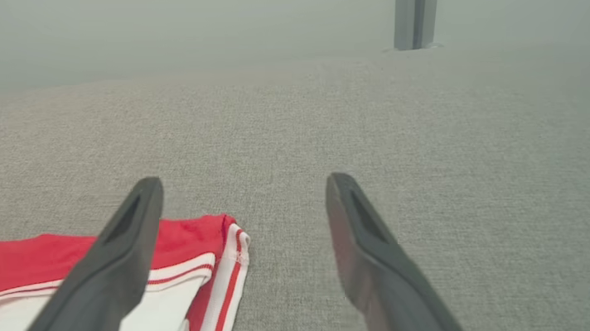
- the spot at pixel 166,165/the spot at pixel 365,13 closer to camera: the spot at pixel 166,165
- the spot at pixel 86,165 vs the spot at pixel 292,323 farther: the spot at pixel 86,165
- camera depth of the spot at pixel 580,158: 28.2 cm
- farther from camera (the spot at pixel 209,232 vs the spot at pixel 424,147): the spot at pixel 424,147
